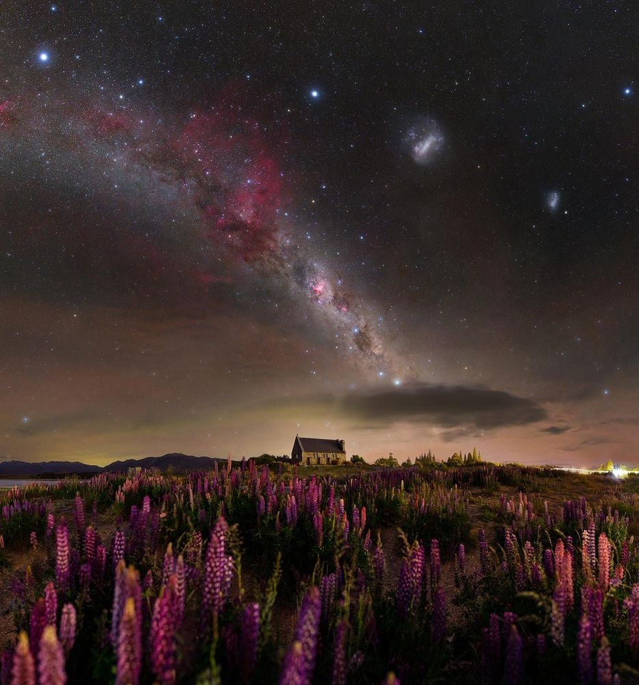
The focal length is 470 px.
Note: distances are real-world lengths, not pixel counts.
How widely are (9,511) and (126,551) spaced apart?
6902 millimetres

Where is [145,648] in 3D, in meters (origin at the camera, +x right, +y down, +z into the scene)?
(-1.11, 1.94, 2.96)

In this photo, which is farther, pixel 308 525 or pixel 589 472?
pixel 589 472

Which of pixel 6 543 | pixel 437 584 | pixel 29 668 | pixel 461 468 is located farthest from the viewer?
pixel 461 468

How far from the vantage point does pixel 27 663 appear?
2205 mm

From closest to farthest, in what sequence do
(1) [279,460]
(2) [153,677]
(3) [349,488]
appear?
(2) [153,677]
(3) [349,488]
(1) [279,460]

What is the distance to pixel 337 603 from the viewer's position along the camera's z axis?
3.65m

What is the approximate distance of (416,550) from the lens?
4.50m

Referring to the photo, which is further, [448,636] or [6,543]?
[6,543]

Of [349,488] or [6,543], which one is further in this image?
[349,488]

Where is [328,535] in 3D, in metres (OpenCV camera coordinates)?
(0.13, 2.85, 6.89)

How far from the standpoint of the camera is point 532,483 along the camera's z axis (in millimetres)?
18719

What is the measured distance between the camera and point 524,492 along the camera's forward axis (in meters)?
16.8

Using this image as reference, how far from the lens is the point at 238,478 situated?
10617 millimetres

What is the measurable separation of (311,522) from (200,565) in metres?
3.21

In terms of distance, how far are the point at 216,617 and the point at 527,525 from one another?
294 inches

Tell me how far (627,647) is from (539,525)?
438 centimetres

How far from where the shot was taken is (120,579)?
270 cm

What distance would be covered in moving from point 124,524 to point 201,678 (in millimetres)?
8373

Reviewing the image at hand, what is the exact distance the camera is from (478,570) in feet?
20.6

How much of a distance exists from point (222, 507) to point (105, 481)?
8226 mm

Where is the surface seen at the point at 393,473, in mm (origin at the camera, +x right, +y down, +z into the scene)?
(2657, 4711, 16750)

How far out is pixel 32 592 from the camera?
267 inches
